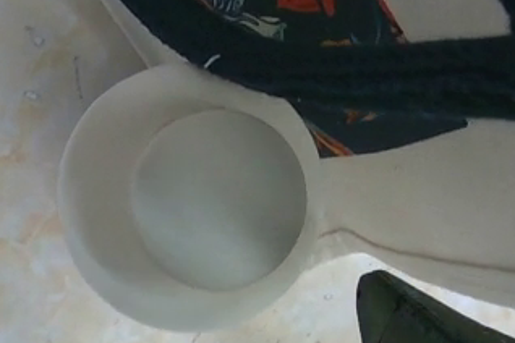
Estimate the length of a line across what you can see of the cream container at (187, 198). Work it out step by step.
Actual size ≈ 6.1 cm
Edges: (145, 323), (233, 86)
Size in pixels = √((233 - 145)² + (323 - 86)²) = 253 px
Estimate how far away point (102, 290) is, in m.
0.157
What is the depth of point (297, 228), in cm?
13.8
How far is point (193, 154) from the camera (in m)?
0.134
